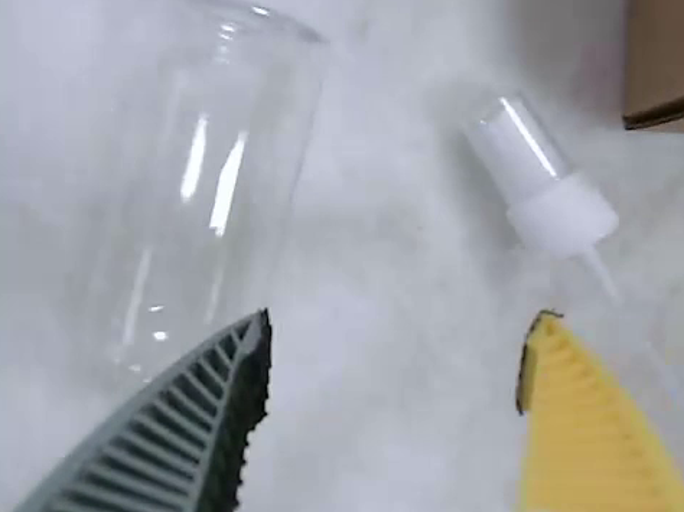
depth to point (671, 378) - 18 centimetres
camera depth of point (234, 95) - 18 centimetres
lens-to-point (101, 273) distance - 18 centimetres
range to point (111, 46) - 18 centimetres
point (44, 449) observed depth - 19 centimetres
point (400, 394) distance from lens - 18 centimetres
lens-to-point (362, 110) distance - 18 centimetres
